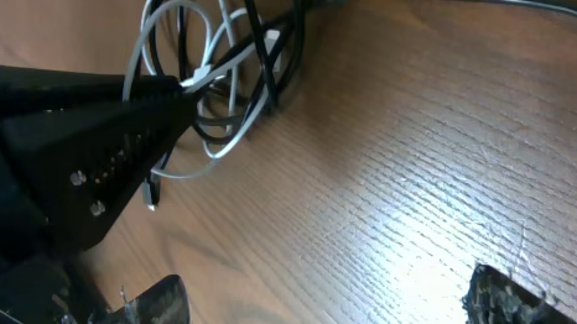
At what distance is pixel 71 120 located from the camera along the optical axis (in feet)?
0.51

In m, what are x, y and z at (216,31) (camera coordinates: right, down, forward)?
(-0.045, -0.082, 0.256)

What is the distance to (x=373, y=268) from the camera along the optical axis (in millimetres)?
196

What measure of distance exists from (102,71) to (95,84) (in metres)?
0.23

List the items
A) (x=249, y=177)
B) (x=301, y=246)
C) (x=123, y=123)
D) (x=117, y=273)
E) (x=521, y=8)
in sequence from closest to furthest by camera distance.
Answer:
(x=521, y=8)
(x=123, y=123)
(x=301, y=246)
(x=249, y=177)
(x=117, y=273)

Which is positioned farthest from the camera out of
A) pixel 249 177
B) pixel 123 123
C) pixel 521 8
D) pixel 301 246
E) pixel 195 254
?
pixel 195 254

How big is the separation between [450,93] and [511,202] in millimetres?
49

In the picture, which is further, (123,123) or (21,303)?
(123,123)

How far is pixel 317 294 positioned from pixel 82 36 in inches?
13.17

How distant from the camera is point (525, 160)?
0.14 metres

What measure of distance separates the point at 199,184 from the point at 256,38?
4.94 inches

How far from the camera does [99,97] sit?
17.7 centimetres

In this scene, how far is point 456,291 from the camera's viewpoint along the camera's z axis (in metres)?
0.17

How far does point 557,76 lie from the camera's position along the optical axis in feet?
0.43

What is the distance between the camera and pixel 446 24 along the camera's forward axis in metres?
0.16

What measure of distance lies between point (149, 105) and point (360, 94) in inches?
3.73

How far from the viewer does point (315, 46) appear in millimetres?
204

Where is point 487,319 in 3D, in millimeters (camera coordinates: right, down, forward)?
(45, 36, 87)

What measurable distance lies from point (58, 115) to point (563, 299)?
20.0 centimetres

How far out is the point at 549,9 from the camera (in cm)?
13.1

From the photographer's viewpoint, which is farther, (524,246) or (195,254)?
(195,254)

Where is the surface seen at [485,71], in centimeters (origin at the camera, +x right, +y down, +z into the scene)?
(7.5, -3.5, 14.8)

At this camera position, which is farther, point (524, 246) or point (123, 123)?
point (123, 123)
